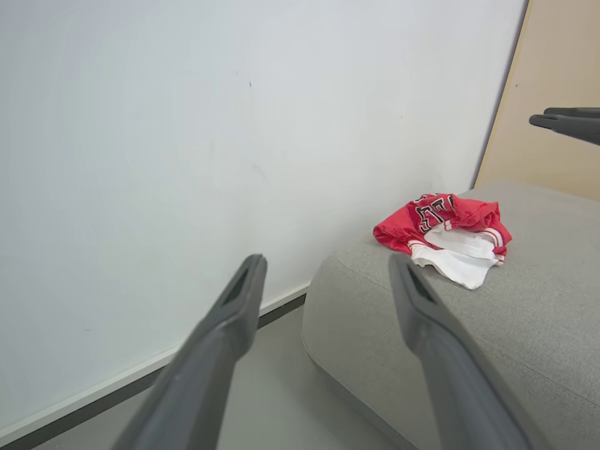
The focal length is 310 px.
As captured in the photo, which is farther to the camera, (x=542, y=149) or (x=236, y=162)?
(x=542, y=149)

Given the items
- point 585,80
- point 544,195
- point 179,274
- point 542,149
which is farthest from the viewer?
point 542,149

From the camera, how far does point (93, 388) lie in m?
0.57

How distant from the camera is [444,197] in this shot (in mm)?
510

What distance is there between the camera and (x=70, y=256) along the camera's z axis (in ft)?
1.58

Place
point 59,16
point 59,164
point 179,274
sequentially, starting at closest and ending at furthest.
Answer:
point 59,16, point 59,164, point 179,274

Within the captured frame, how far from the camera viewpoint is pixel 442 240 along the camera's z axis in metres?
0.52

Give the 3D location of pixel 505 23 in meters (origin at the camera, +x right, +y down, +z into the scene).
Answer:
(0.864, -0.851, 1.218)

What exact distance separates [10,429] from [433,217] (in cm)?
80.4

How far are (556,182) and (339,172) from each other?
1138 mm

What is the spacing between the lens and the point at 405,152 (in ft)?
3.41

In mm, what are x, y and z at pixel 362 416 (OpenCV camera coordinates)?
(132, 405, 611)

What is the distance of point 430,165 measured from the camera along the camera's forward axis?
3.918 ft

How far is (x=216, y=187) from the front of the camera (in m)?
0.61

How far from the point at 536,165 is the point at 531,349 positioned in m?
1.34

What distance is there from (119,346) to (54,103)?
0.43m

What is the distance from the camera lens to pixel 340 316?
20.92 inches

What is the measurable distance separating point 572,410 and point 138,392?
74.3 centimetres

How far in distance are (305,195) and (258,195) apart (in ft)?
0.47

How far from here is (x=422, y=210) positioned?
0.54 metres

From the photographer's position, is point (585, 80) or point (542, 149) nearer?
point (585, 80)

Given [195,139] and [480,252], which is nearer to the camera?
[480,252]

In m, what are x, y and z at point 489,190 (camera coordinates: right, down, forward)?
(0.551, -0.100, 0.848)
